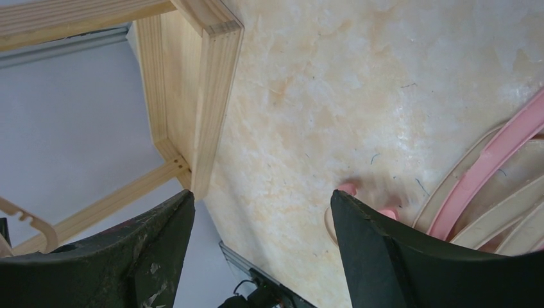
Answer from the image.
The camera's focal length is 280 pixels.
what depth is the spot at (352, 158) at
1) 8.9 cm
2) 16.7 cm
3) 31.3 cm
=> 3)
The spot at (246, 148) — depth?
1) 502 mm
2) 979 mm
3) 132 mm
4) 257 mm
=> 1)
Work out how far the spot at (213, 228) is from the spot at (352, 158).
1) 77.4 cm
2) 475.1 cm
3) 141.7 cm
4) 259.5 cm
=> 1)
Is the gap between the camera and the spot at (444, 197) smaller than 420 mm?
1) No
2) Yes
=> 2)
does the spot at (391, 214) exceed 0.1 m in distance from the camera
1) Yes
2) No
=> 1)
